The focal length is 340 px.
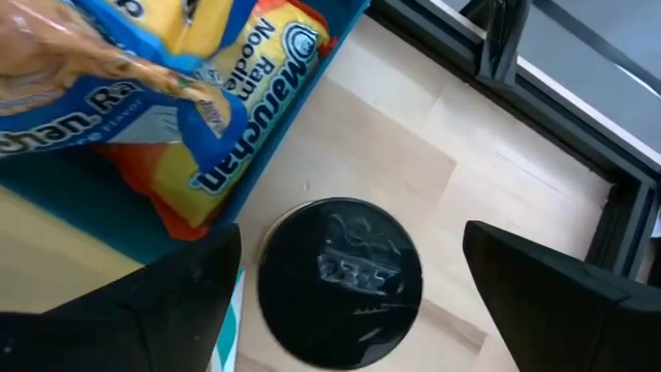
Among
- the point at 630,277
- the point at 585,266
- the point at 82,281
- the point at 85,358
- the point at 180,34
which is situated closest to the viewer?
the point at 85,358

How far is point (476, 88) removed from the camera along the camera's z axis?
0.230 metres

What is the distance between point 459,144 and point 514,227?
0.223ft

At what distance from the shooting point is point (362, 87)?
21.5 centimetres

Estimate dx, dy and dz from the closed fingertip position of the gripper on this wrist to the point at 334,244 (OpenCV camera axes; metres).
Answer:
(-0.009, -0.003, -0.016)

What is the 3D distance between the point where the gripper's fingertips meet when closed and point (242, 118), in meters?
0.059

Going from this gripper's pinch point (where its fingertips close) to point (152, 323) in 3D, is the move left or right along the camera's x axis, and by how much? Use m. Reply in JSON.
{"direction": "left", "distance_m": 0.043}

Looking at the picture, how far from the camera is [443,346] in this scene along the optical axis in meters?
0.208

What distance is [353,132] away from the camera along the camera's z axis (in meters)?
0.211

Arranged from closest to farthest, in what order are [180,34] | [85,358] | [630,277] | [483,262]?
[85,358], [483,262], [180,34], [630,277]

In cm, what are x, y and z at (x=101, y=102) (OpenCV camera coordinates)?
(-6.8, -2.5, 10.1)

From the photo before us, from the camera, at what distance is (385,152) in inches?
8.42

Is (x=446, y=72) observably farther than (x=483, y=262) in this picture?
Yes

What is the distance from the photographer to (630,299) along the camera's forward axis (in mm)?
60

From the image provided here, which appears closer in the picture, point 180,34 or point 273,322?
point 273,322

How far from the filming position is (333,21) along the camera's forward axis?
19.9cm

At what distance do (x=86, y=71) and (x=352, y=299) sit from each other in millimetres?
91

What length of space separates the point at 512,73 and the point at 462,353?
0.176m

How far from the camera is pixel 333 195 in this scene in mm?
203

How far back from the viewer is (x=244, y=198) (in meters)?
0.163

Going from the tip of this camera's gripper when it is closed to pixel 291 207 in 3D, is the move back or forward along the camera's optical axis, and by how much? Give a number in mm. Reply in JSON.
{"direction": "forward", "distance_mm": 89}

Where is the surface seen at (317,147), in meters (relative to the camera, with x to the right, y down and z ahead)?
(-0.007, -0.024, 0.205)

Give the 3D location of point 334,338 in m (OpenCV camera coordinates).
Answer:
(0.001, 0.040, 0.089)

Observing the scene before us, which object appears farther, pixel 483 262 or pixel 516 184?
pixel 516 184

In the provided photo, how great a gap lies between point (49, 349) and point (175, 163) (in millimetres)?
120

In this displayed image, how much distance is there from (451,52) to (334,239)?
17.4cm
